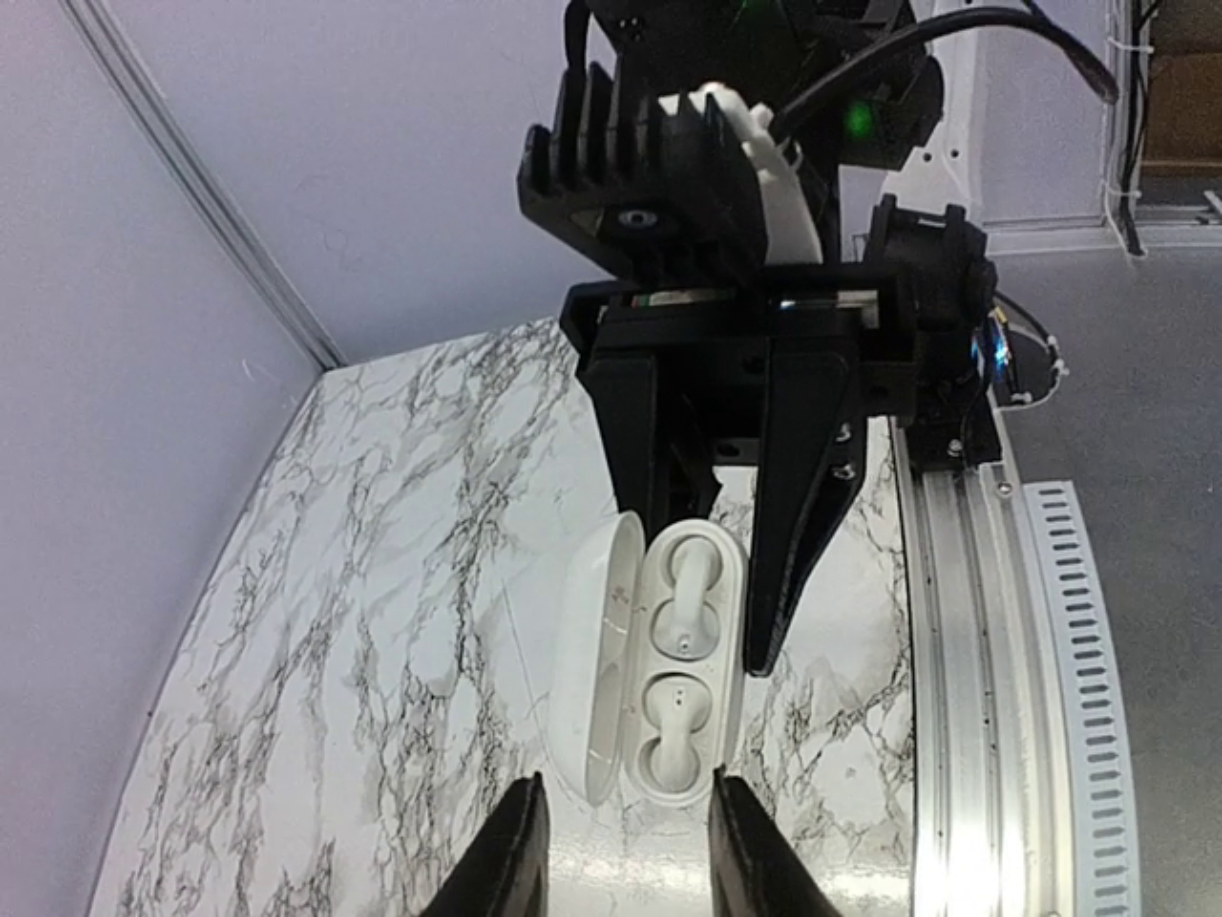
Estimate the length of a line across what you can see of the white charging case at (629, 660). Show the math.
Physical span: about 4.1 cm
Edges: (555, 654), (742, 669)
Apparent span = sqrt((742 - 555)^2 + (669 - 654)^2) = 188 px
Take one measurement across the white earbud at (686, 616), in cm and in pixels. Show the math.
Physical span: about 2.7 cm
Edges: (685, 660), (688, 539)
Apparent span = sqrt((688 - 685)^2 + (660 - 539)^2) = 121 px
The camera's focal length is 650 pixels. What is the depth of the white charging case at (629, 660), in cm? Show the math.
Depth = focal length * physical span / apparent span = 650 * 4.1 / 188 = 14.2 cm
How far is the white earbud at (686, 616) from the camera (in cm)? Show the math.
Depth = focal length * physical span / apparent span = 650 * 2.7 / 121 = 14.5 cm
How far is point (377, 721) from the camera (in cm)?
44.1
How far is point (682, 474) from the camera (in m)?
0.183
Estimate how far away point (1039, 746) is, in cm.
28.1
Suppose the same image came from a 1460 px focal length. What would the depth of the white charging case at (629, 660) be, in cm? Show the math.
Depth = focal length * physical span / apparent span = 1460 * 4.1 / 188 = 31.8 cm
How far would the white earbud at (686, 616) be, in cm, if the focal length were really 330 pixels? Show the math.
Depth = focal length * physical span / apparent span = 330 * 2.7 / 121 = 7.4 cm
